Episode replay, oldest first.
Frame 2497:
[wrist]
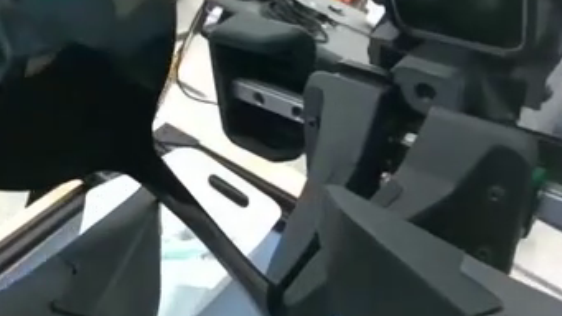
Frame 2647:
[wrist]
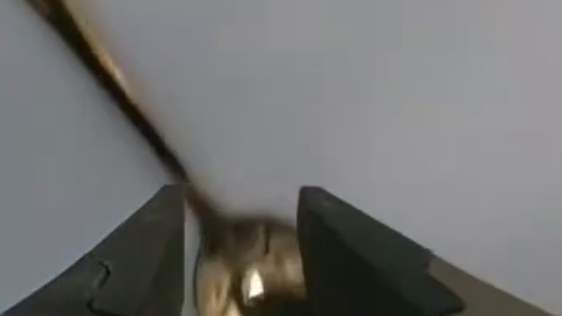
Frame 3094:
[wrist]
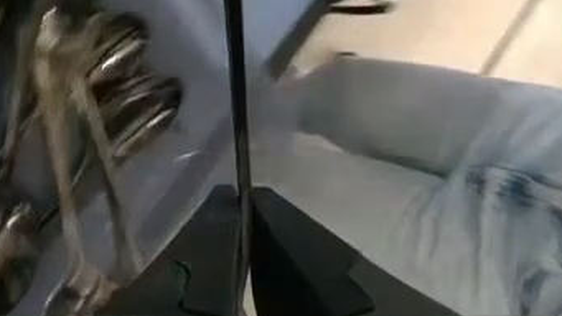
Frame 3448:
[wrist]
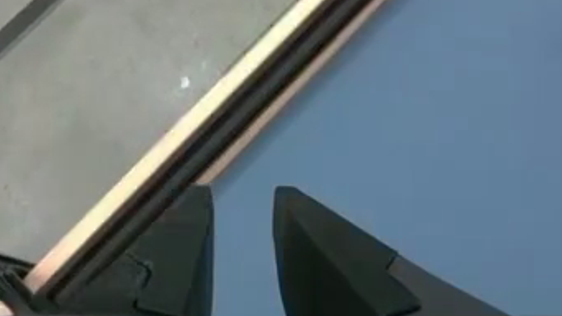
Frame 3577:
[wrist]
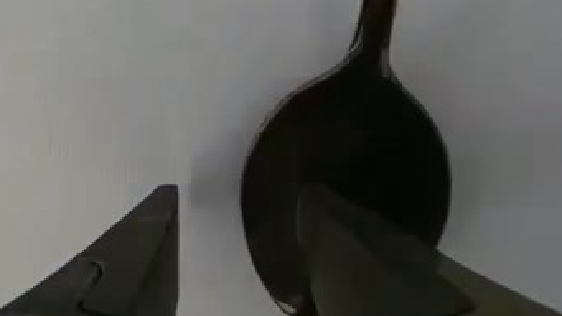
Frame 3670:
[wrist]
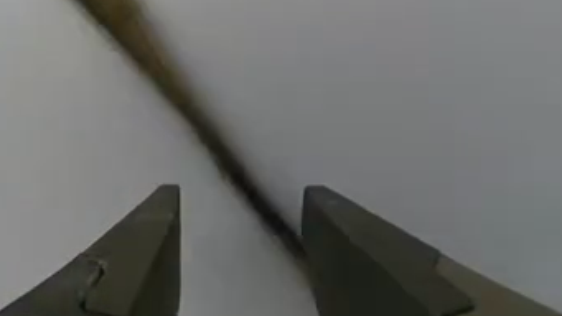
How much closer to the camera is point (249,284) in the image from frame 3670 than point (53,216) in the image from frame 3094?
127 millimeters
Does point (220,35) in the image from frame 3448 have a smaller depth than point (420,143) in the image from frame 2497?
no
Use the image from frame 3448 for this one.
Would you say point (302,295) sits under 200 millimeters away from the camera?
yes
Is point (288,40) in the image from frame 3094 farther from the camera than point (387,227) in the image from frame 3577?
yes
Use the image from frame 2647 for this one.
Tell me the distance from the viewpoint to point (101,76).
115 millimeters
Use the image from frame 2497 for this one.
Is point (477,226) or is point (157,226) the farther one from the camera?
point (477,226)
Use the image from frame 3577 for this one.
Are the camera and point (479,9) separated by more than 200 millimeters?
no
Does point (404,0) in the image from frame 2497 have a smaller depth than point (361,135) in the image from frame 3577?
no
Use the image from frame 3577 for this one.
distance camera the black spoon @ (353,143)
104 millimeters
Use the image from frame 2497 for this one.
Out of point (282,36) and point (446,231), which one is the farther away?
point (282,36)
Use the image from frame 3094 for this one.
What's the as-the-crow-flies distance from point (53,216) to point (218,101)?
112 millimeters
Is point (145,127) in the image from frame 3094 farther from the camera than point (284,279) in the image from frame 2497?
yes
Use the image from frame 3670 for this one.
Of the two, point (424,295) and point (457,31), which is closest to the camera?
point (424,295)
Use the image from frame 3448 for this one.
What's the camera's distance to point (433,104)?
357 millimeters
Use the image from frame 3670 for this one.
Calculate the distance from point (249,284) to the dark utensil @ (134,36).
63 millimeters
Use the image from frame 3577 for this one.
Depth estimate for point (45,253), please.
113 millimeters
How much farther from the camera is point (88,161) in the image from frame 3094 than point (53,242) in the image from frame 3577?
145 millimeters
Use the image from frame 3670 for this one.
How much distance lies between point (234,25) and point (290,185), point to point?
37 millimeters
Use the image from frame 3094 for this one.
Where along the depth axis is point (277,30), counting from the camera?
321 millimeters
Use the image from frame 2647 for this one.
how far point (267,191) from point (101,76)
53 millimeters
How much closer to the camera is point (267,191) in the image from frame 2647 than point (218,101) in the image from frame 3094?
165 millimeters
